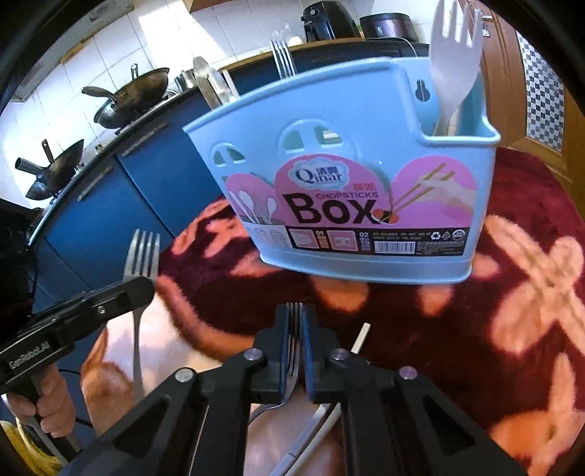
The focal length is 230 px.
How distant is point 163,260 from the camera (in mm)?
280

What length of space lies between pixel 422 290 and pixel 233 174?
0.151 meters

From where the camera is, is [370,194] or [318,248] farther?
[318,248]

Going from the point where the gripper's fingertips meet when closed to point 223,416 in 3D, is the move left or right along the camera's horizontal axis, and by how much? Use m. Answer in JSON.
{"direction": "left", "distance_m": 0.020}

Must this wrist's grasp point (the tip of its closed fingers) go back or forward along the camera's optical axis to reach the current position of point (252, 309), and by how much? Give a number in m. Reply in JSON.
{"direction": "forward", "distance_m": 0.044}

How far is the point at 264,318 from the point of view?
0.534ft

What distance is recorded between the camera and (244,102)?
9.2 centimetres

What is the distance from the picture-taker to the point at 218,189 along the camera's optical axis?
0.646 meters

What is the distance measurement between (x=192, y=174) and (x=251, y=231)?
1.710ft

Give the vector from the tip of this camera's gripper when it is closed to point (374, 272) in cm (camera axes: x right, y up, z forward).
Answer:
(5.7, 2.4, 2.3)

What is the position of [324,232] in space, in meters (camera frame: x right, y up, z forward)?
(0.020, 0.014, 0.143)

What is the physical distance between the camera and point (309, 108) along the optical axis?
84 mm

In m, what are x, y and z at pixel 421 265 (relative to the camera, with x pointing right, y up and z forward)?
(0.085, -0.007, 0.131)

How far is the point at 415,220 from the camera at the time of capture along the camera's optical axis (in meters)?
0.108

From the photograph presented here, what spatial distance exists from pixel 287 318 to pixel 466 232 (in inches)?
4.42

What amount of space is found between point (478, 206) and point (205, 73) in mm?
223

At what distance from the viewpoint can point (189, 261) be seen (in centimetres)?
25.5

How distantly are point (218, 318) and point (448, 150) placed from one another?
0.193m

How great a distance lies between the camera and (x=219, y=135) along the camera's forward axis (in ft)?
0.383

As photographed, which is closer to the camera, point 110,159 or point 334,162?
point 334,162

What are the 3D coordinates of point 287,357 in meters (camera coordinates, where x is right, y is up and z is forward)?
(-0.002, -0.041, 0.083)

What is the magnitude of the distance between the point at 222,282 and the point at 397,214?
0.543 ft

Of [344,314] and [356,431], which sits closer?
[356,431]

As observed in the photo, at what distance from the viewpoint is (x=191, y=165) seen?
565 millimetres

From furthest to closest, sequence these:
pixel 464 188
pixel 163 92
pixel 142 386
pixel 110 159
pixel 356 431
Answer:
pixel 163 92 > pixel 110 159 > pixel 142 386 > pixel 464 188 > pixel 356 431

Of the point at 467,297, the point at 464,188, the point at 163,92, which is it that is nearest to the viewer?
the point at 464,188

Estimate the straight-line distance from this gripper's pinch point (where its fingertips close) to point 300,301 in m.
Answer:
0.037
